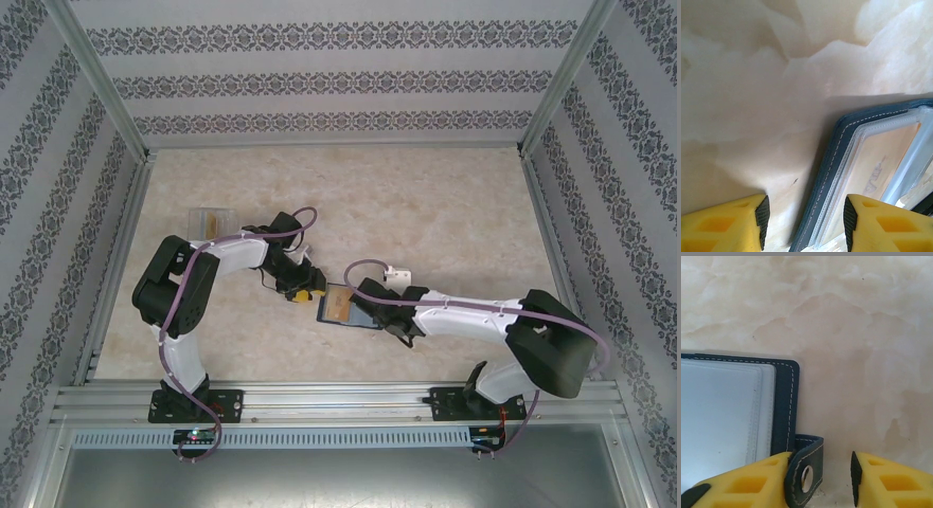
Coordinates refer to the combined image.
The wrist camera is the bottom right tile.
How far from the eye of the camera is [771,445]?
0.11 metres

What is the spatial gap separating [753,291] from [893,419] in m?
0.11

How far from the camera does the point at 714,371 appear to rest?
11.1 centimetres

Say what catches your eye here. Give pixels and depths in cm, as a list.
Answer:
- card holder [723,424]: 10.6 cm

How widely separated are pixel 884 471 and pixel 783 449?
0.06m

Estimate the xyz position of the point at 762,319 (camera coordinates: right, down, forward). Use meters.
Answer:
(-0.026, -0.037, 0.124)

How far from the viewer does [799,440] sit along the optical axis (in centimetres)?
11.3

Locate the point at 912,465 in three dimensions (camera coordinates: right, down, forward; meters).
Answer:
(0.060, 0.048, 0.112)

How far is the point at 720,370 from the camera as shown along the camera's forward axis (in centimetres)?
11.1

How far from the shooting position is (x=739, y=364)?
11.2 centimetres

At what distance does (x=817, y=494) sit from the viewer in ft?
0.37

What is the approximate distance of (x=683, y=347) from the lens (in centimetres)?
12.5

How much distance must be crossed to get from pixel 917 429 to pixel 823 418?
0.180 feet

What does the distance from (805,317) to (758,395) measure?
0.173ft

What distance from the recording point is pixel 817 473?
4.07 inches
